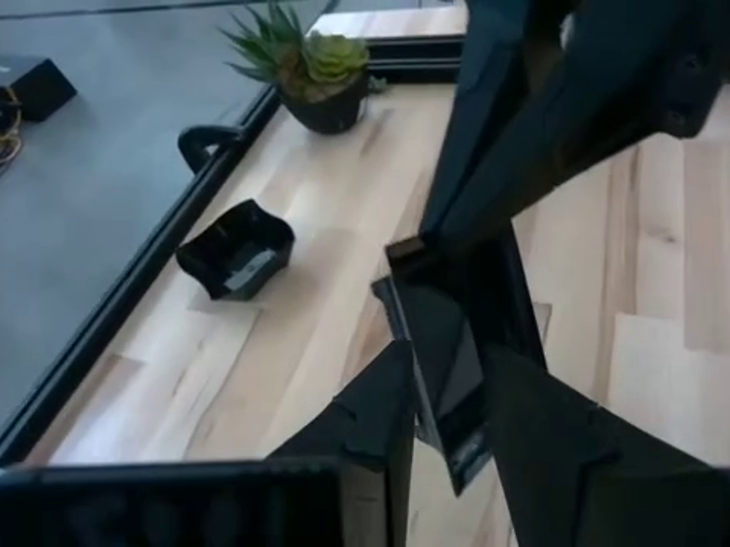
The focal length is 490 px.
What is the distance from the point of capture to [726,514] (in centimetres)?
3.5

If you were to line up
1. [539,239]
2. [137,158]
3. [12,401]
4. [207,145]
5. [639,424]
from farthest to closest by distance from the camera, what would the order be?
[137,158] > [12,401] > [207,145] > [539,239] > [639,424]

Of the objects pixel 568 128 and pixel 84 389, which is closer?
pixel 568 128

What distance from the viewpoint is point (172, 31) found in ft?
10.380

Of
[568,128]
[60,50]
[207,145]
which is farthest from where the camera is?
[60,50]

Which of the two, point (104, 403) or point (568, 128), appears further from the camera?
point (104, 403)

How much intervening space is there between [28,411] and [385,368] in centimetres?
42.4

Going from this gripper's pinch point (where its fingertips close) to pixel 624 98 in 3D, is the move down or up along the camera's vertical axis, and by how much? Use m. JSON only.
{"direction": "up", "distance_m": 0.062}

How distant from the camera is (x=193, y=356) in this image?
0.413m

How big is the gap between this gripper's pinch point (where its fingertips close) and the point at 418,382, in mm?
15

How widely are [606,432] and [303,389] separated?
31.8 cm

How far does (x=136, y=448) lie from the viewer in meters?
0.374

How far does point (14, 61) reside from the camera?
9.356ft

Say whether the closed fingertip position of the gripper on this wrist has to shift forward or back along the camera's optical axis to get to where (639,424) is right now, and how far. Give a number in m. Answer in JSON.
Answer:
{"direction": "forward", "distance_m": 0.176}

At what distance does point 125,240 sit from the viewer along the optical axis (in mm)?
2001

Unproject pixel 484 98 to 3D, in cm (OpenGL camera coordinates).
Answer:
(2.9, 4.3, -11.9)

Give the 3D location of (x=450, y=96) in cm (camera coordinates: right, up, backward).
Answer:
(9.6, 19.6, -54.0)

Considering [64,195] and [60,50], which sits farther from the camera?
[60,50]

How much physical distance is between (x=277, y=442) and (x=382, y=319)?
0.117 meters

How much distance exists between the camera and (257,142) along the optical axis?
0.582m

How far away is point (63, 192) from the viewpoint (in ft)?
7.681

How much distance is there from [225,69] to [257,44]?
7.945 feet

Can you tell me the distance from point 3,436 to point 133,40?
3452 millimetres

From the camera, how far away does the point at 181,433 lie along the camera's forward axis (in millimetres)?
372

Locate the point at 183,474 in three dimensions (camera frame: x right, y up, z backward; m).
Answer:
(-0.013, -0.015, -0.037)

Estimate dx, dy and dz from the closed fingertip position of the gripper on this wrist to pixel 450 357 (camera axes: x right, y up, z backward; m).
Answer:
(0.002, -0.002, -0.017)

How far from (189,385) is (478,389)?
32.2 centimetres
